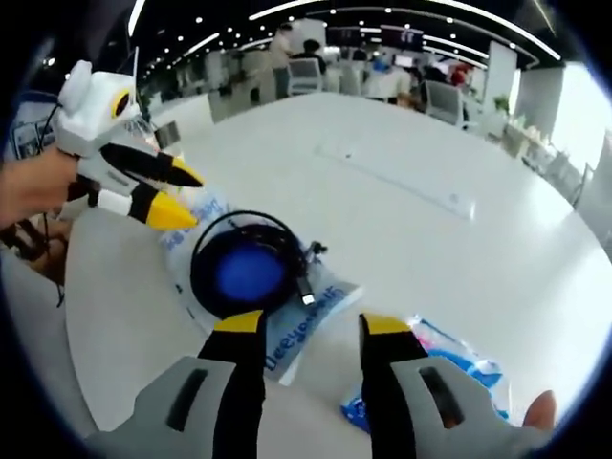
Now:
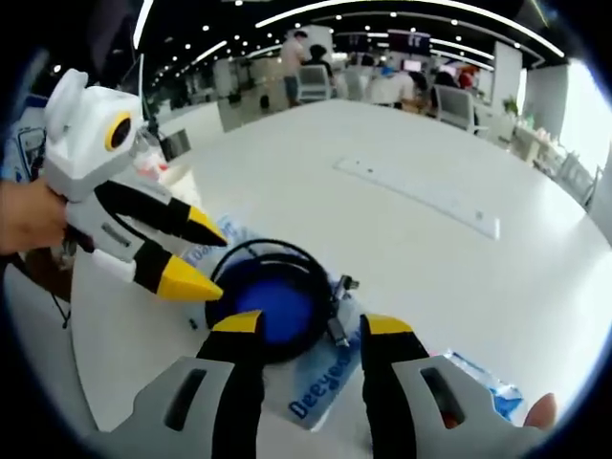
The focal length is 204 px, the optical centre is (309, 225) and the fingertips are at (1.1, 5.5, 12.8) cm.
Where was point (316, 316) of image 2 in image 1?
[286, 278]
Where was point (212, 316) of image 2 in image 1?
[196, 278]
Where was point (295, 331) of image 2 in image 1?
[267, 291]
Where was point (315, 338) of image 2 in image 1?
[285, 298]
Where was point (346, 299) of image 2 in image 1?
[316, 263]
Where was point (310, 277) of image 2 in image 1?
[283, 244]
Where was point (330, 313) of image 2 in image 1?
[298, 272]
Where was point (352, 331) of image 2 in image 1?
[321, 292]
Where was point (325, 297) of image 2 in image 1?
[295, 260]
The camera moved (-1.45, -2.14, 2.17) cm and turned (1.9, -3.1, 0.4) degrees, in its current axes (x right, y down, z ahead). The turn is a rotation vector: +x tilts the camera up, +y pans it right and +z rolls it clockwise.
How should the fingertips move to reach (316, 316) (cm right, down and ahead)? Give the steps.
Match in image 1: (286, 278)
Lens distortion: too large to triangulate
Depth by eye: about 14.7 cm
Right of the camera: about 0.5 cm
Down from the camera: about 7.1 cm
From the fingertips = (right, down, depth) - fingertips = (0.5, 7.1, 14.7) - (1.1, 5.5, 12.8) = (-0.6, 1.6, 1.9) cm
Between the fingers? no
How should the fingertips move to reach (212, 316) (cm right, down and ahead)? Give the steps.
Match in image 1: (196, 278)
Lens distortion: too large to triangulate
Depth by eye: about 15.0 cm
Right of the camera: about -8.4 cm
Down from the camera: about 7.9 cm
From the fingertips = (right, down, depth) - fingertips = (-8.4, 7.9, 15.0) - (1.1, 5.5, 12.8) = (-9.5, 2.4, 2.2) cm
Between the fingers? no
